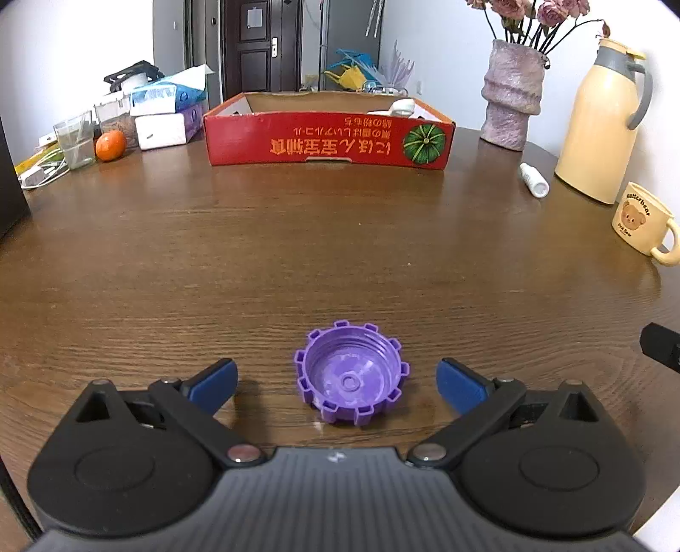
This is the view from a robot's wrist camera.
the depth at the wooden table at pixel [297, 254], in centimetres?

Roughly 24.8 centimetres from the viewpoint.

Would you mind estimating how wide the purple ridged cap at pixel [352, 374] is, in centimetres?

Probably around 5.3 centimetres.

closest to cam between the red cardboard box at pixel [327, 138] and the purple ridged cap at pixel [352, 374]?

The purple ridged cap is closer to the camera.

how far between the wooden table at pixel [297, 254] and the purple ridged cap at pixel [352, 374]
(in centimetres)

Straight line: 12.1 centimetres.

